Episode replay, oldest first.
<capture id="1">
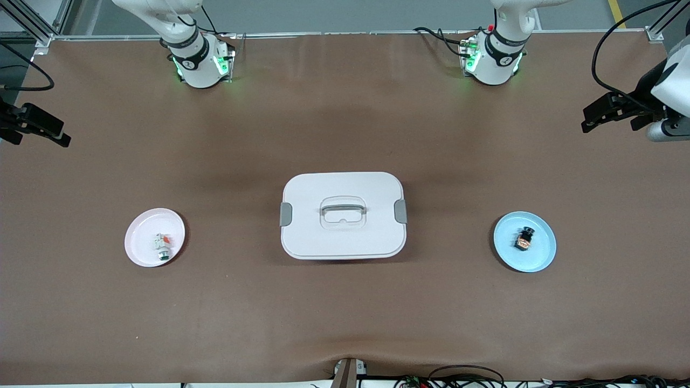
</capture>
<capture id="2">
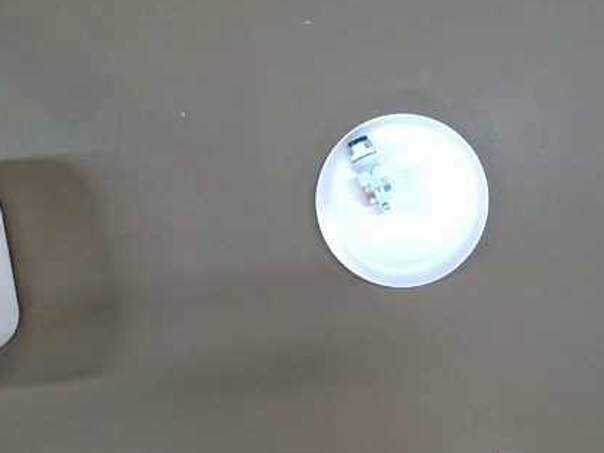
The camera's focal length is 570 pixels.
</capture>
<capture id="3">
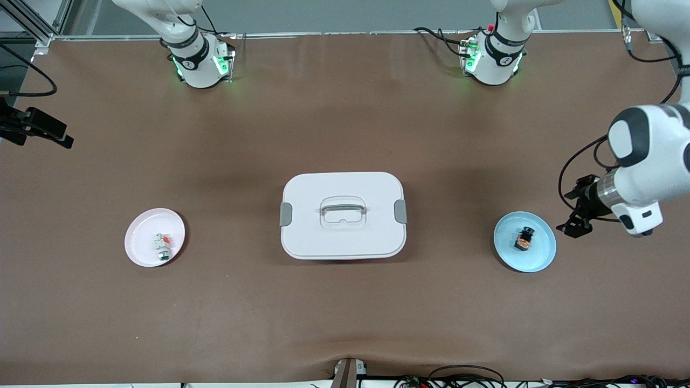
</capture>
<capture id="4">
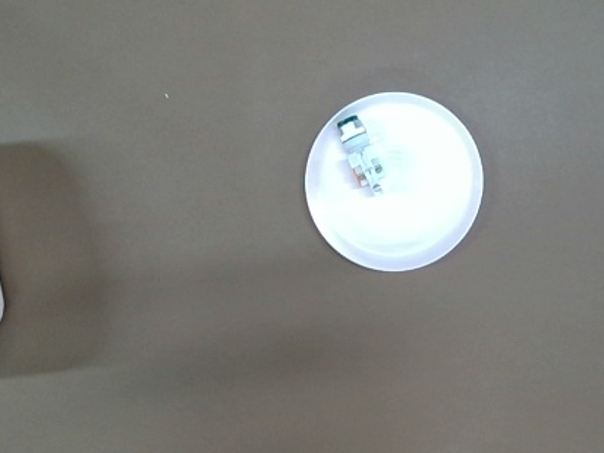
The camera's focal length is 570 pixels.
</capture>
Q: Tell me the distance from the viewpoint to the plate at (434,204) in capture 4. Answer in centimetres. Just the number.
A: 59.6
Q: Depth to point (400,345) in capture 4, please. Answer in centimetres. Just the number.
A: 61.5
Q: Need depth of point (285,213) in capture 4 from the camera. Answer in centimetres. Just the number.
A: 62.1
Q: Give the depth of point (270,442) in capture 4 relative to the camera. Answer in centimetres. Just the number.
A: 64.4
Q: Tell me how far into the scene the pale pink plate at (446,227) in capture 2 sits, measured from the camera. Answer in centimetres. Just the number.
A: 61.0
